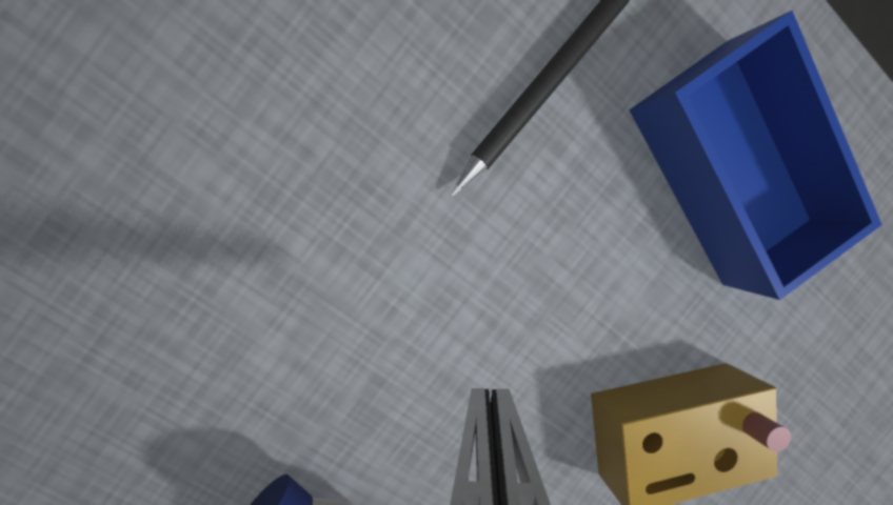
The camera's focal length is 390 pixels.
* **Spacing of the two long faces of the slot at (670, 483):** 5 mm
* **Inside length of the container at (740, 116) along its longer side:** 89 mm
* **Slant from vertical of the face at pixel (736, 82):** 90°
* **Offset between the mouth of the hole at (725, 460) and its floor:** 7 mm
